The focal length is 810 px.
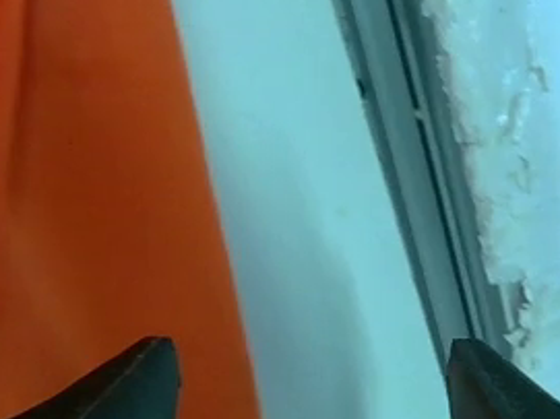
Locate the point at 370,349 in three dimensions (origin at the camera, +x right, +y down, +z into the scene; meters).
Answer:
(0.025, 0.040, 0.223)

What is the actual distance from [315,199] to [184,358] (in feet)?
0.17

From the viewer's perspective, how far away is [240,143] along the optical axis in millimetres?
196

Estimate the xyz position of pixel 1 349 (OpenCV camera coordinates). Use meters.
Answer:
(-0.060, 0.030, 0.175)

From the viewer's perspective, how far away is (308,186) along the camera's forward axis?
0.677 feet

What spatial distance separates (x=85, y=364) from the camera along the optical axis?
0.595ft

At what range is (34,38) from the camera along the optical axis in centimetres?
16.8

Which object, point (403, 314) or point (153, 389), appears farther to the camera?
point (403, 314)

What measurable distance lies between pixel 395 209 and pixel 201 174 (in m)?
0.06

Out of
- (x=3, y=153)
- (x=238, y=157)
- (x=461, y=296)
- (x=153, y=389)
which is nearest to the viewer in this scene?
(x=153, y=389)

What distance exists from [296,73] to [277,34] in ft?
0.03

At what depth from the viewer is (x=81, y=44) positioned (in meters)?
0.17

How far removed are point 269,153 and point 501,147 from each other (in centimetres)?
7.0

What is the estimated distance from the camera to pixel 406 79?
21.4 cm

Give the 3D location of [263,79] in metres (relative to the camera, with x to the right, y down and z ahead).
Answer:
(-0.004, -0.031, 0.196)

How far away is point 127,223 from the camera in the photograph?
181mm

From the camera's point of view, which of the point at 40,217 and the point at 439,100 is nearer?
the point at 40,217

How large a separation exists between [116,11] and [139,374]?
82mm

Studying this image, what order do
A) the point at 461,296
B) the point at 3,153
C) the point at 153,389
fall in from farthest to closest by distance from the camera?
the point at 461,296
the point at 3,153
the point at 153,389

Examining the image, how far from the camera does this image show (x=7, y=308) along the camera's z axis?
17.4cm

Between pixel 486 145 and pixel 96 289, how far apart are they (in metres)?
0.11

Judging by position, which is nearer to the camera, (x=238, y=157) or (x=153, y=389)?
(x=153, y=389)

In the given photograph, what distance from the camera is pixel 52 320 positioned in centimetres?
17.8
